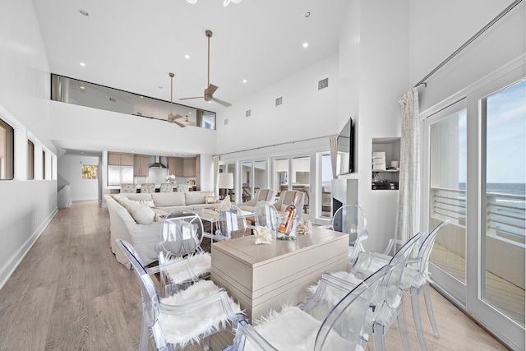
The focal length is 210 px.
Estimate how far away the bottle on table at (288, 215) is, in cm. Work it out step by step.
Opposite edges: (297, 193), (282, 236)
Actual span ~ 39.4 cm
Apparent span = sqrt((297 - 282)**2 + (236 - 193)**2) = 46 px
Distance = focal length * actual span / apparent span = 210 * 39.4 / 46 = 179.9 cm
